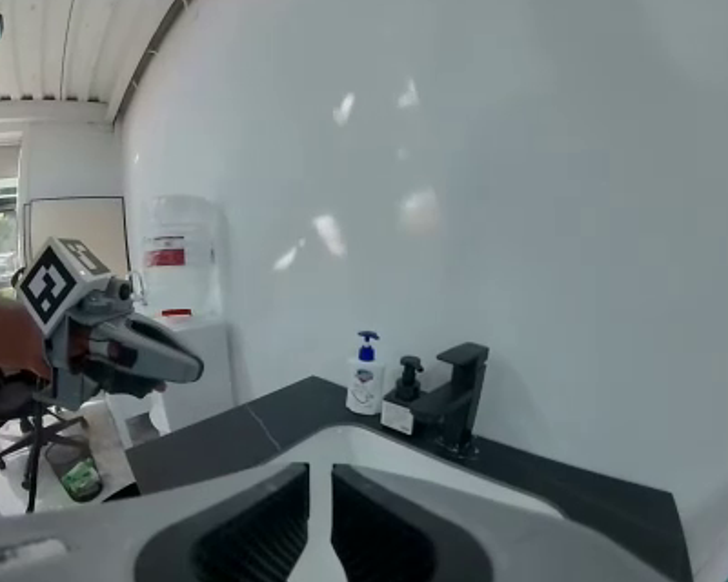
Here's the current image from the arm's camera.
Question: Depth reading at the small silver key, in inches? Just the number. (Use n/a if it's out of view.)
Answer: n/a

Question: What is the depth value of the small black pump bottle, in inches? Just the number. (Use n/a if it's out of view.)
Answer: 18.5

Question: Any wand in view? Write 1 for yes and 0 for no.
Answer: 0

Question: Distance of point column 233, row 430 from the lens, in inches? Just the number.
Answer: 17.1

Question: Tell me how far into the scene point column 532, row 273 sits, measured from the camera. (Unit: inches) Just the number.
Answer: 16.1

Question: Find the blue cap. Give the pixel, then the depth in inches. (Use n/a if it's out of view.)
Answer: column 368, row 351, 20.6 inches

